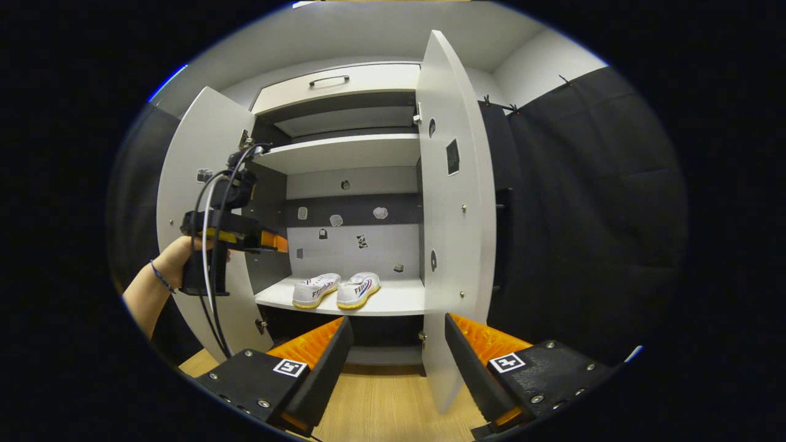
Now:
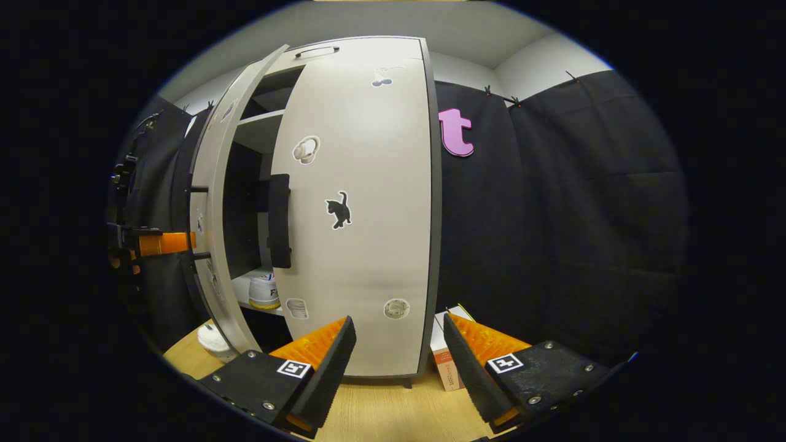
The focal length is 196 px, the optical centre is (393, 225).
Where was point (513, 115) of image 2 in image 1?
[512, 123]
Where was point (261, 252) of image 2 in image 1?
[292, 262]
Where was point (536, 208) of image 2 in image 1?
[537, 212]
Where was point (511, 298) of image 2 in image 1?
[518, 296]
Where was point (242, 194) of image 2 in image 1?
[273, 213]
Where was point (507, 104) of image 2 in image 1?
[506, 112]
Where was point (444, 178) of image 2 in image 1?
hidden
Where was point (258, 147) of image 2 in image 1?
[283, 168]
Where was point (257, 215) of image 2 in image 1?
[287, 230]
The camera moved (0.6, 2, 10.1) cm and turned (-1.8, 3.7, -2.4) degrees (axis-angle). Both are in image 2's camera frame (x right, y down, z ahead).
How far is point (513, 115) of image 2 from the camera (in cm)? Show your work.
Match in image 1: (512, 123)
Lens distortion: too large to triangulate
Estimated depth ≈ 81.1 cm
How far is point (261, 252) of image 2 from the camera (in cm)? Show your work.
Match in image 1: (292, 262)
Lens distortion: too large to triangulate
Estimated depth ≈ 57.6 cm
